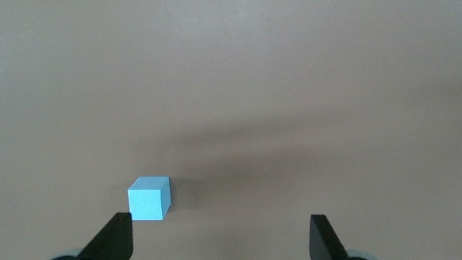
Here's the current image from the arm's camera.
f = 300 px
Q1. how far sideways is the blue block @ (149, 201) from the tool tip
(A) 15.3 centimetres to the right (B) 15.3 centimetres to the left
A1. (B)

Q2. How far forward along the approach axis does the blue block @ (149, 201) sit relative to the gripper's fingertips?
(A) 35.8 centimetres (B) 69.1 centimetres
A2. (A)

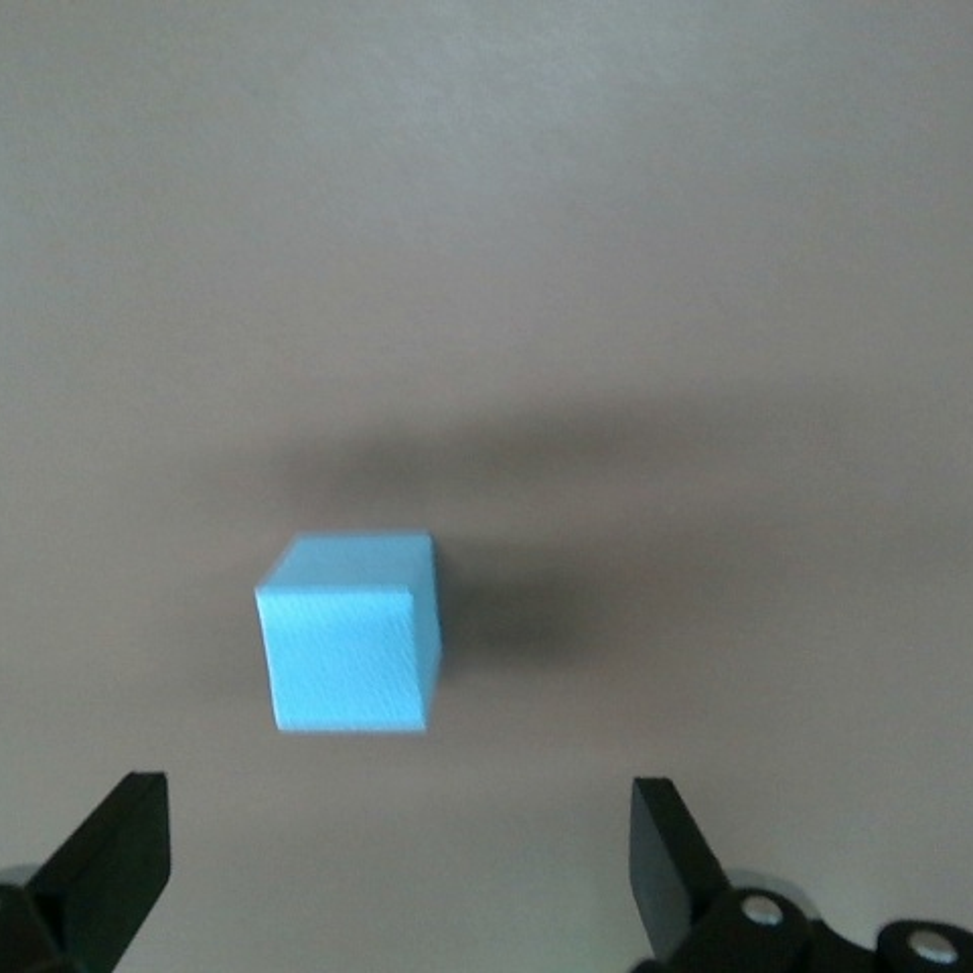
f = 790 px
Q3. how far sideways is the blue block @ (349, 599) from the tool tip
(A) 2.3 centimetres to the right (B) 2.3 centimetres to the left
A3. (B)

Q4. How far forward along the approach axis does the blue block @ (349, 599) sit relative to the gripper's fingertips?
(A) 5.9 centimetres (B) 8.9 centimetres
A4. (B)

